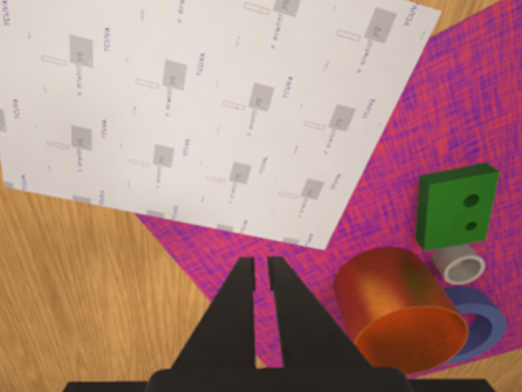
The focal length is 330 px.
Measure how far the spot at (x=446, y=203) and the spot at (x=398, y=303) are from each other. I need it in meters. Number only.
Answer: 0.094
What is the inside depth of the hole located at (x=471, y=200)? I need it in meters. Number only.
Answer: 0.011
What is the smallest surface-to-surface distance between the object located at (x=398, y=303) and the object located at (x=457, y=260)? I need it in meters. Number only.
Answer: 0.008
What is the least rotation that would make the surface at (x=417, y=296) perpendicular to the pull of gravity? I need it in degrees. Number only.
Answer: 90
